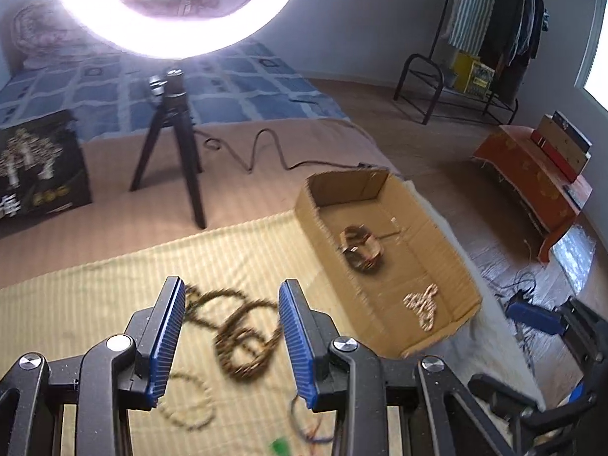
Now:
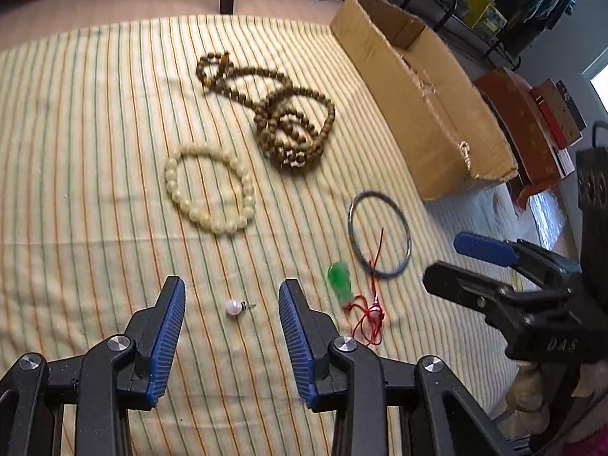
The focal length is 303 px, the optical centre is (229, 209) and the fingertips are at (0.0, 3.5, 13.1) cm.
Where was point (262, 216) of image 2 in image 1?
[221, 414]
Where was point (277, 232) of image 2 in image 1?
[232, 423]
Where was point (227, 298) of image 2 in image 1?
out of view
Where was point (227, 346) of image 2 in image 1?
out of view
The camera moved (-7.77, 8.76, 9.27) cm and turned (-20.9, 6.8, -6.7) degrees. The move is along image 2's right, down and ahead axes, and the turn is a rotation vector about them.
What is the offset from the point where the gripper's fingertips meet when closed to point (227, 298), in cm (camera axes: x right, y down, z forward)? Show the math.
Same point in image 1: out of view, so can't triangulate
Depth by eye ≈ 16.7 cm
Right of the camera ≈ -0.1 cm
Down from the camera ≈ 5.1 cm
Offset = (right, down, depth) − fingertips = (-0.1, 5.1, 16.7) − (0.0, 3.5, 13.1) = (-0.1, 1.6, 3.6) cm
Would closing now pinch that exact spot? no
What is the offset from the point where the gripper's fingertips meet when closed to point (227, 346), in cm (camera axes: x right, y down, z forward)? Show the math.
Same point in image 1: out of view, so can't triangulate
Depth by eye ≈ 15.7 cm
Right of the camera ≈ -0.1 cm
Down from the camera ≈ 7.7 cm
Offset = (right, down, depth) − fingertips = (-0.1, 7.7, 15.7) − (0.0, 3.5, 13.1) = (-0.1, 4.2, 2.6) cm
Would closing now pinch that exact spot? no
